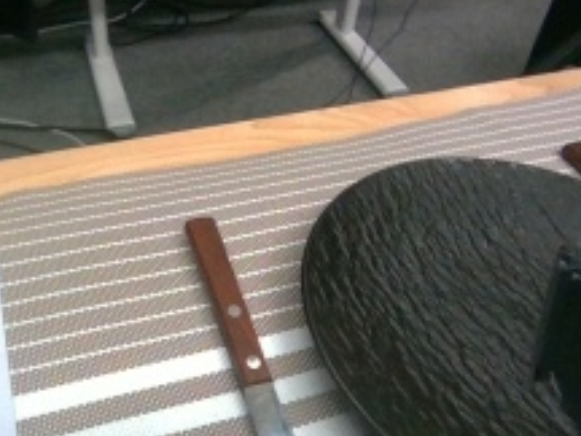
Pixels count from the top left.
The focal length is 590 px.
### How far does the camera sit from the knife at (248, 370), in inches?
9.6 in

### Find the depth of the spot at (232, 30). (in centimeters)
187.2 cm

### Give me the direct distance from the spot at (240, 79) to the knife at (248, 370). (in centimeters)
149.5 cm

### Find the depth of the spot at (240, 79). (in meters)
1.663 m

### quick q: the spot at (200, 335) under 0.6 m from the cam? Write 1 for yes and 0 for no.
1

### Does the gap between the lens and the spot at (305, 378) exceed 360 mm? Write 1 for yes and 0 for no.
0

